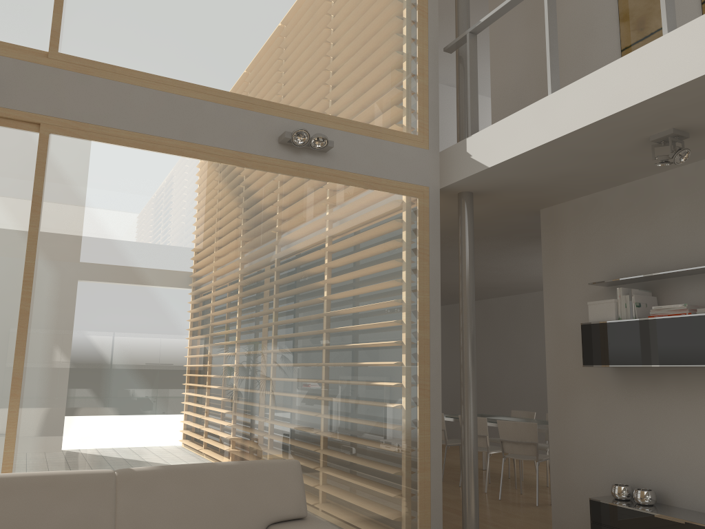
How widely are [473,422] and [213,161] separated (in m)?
2.62

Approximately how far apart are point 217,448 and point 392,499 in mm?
1287

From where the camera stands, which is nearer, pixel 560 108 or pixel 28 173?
pixel 28 173

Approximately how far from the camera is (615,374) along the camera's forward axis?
14.6 ft

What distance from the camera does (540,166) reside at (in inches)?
165

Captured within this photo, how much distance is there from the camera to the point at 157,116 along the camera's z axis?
12.5 ft

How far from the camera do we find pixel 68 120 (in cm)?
355

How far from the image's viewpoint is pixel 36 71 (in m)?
3.51

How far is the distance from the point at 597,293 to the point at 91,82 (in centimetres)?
381

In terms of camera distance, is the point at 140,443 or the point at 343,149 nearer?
the point at 140,443

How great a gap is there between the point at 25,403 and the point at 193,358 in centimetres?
91

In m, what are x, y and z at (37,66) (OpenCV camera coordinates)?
(-1.81, -1.14, 3.51)

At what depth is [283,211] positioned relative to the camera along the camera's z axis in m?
4.10

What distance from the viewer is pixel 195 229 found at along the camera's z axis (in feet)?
12.5

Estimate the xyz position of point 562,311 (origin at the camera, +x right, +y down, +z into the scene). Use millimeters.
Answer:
(1709, 383, 4962)

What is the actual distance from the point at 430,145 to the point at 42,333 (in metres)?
3.01

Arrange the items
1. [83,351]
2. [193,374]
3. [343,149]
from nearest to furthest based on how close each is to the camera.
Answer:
[83,351]
[193,374]
[343,149]

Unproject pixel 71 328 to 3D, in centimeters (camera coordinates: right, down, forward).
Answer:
(-156, 36, 340)

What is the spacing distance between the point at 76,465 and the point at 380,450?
6.26ft

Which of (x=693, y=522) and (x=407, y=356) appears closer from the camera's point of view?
(x=693, y=522)

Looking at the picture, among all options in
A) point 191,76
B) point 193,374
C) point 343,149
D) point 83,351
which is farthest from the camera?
point 343,149

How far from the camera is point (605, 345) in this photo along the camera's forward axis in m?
4.21

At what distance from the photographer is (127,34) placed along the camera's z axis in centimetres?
379
